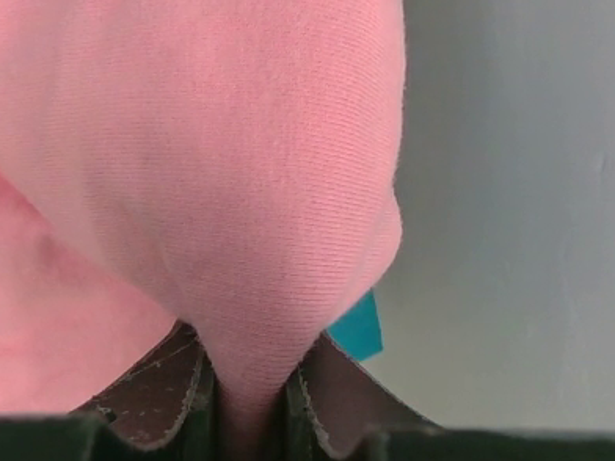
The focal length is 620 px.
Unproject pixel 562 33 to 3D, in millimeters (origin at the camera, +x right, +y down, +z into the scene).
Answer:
(114, -88, 278)

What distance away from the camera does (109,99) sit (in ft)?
0.372

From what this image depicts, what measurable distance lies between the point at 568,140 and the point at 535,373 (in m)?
0.110

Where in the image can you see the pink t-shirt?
[83,116]

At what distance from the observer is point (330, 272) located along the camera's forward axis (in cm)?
9.6

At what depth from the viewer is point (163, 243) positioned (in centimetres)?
10.7

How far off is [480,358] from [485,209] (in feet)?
0.253

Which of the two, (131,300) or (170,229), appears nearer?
(170,229)

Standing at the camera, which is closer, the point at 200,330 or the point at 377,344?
the point at 200,330

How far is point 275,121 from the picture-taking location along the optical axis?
0.095 meters

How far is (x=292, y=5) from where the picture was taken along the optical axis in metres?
0.096

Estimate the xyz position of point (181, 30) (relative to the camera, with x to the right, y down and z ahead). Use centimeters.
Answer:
(-2.2, -3.5, 10.5)

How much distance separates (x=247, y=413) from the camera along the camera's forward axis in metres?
0.079

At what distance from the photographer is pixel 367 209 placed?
0.098 meters

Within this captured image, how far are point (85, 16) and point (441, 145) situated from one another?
0.252m

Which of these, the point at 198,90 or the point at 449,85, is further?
the point at 449,85

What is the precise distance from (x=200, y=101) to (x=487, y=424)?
27.5 cm

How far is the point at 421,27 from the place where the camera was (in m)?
0.353
